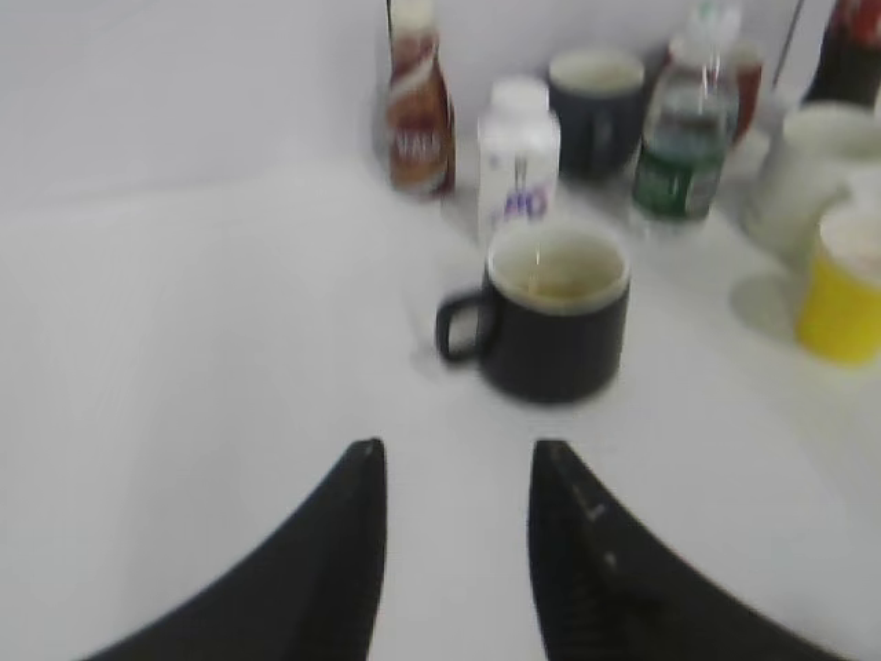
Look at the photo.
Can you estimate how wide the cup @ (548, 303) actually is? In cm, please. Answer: 9.7 centimetres.
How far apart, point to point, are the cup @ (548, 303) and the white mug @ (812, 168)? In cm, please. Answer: 23.6 centimetres.
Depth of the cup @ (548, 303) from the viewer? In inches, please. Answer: 14.1 inches.
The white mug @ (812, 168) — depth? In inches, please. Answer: 18.1 inches.
